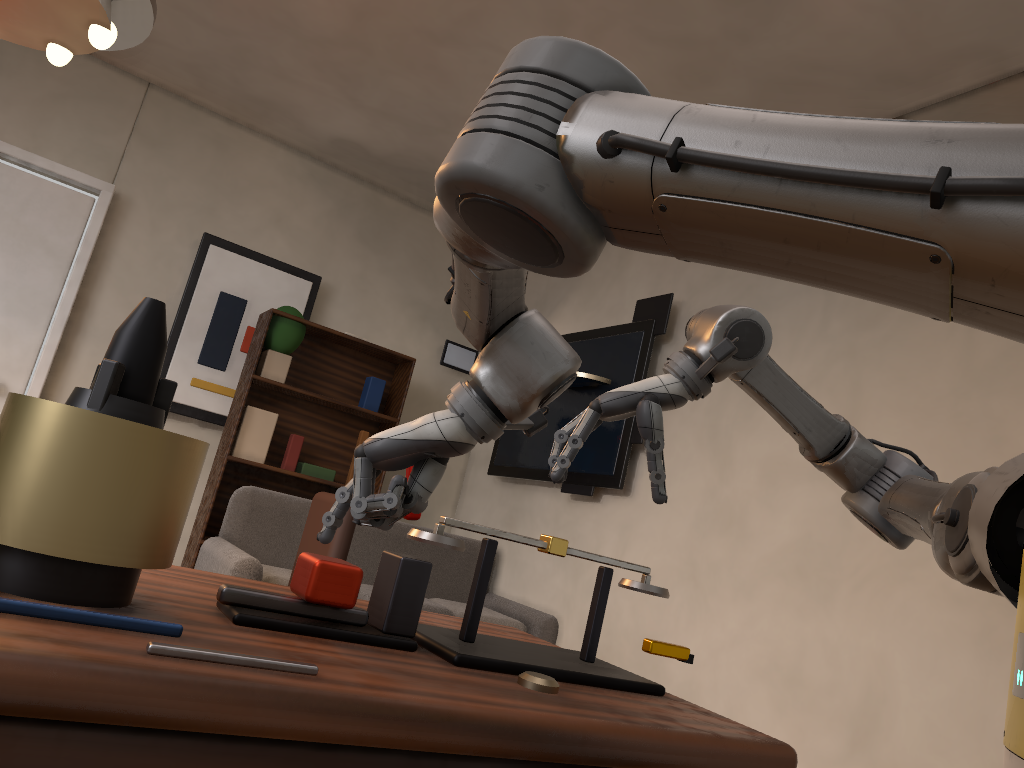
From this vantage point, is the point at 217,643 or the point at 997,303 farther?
the point at 217,643

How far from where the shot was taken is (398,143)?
4500mm

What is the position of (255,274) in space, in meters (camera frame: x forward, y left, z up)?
(4.636, 1.505, 0.643)

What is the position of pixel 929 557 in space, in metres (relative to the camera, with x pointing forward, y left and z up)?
(2.557, -1.351, -0.562)

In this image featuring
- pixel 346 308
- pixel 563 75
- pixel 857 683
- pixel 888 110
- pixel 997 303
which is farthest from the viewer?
pixel 346 308

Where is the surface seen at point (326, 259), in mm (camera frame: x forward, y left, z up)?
(4979, 1169, 785)

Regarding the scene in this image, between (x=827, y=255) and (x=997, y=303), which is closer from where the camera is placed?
(x=997, y=303)

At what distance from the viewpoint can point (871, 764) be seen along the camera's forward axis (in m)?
2.513

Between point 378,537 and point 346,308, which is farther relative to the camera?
point 346,308

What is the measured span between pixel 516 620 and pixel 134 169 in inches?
128.48

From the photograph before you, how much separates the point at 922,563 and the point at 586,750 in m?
2.274

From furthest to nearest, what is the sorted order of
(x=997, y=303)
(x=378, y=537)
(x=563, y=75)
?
1. (x=378, y=537)
2. (x=563, y=75)
3. (x=997, y=303)

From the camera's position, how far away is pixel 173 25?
3.847 metres

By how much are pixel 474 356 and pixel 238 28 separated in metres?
2.453

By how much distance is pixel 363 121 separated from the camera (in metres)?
4.343

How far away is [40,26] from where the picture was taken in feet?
7.561

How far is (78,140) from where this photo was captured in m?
4.297

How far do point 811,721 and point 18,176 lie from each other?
174.49 inches

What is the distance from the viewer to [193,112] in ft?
15.122

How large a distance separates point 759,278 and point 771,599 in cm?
143.2

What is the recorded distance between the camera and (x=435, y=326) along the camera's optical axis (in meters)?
5.347

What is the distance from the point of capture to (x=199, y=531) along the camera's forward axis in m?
4.139

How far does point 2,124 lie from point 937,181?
16.150ft
